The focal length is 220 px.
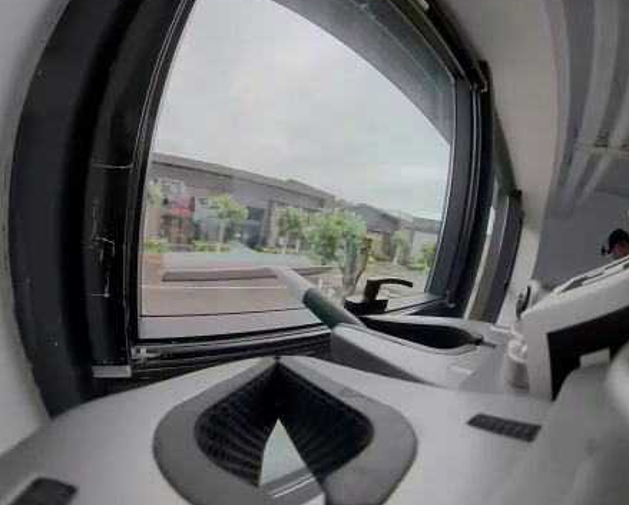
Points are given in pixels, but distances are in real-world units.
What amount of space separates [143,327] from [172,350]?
0.045 meters

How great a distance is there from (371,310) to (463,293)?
17.14 inches

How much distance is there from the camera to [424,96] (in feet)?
1.678

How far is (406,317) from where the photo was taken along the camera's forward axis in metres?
0.161

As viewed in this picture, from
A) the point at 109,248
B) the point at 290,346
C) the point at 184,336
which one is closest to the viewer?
the point at 109,248

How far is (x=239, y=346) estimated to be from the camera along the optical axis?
217 mm

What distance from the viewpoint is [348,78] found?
1.192 ft

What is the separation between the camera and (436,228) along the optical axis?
2.205 ft

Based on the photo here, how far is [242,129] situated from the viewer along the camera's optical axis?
0.276m

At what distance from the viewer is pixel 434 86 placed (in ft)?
1.739

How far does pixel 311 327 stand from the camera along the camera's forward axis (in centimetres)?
29.8

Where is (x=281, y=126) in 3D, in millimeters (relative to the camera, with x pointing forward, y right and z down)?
(312, -47, -200)

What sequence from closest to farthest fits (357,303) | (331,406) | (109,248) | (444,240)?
1. (331,406)
2. (109,248)
3. (357,303)
4. (444,240)

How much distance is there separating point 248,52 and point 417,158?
47.7 centimetres

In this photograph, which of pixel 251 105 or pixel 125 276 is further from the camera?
pixel 251 105

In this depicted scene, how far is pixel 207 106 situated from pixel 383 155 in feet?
1.237

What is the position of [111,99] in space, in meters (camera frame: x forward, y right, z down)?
(0.088, -0.132, -0.106)

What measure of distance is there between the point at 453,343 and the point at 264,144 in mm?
329

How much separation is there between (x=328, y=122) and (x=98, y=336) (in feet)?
1.453

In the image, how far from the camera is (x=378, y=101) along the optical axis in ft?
1.384

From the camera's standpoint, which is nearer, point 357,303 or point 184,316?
point 184,316

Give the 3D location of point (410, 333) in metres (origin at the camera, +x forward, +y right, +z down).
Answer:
(0.151, 0.071, 0.058)

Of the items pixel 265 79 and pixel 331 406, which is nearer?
pixel 331 406
